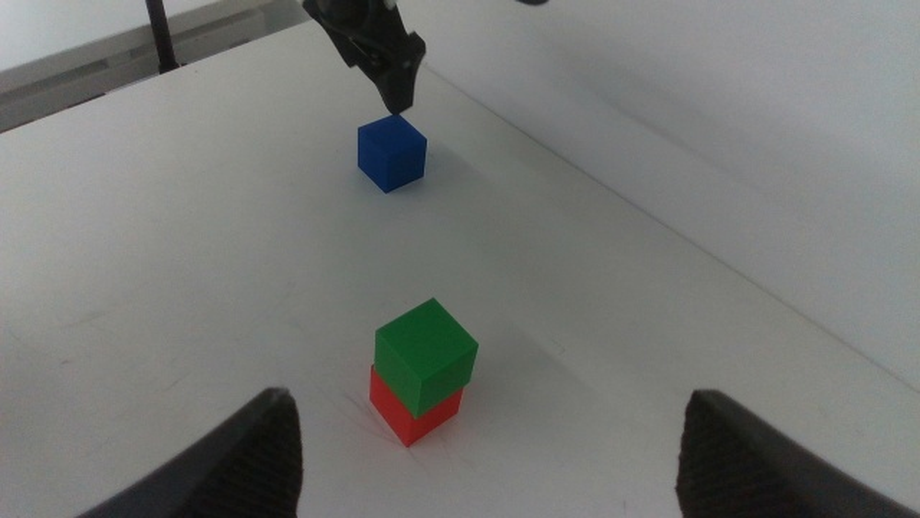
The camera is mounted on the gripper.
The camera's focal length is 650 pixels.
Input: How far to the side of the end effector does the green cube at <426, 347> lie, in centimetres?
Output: Roughly 2.8 cm to the left.
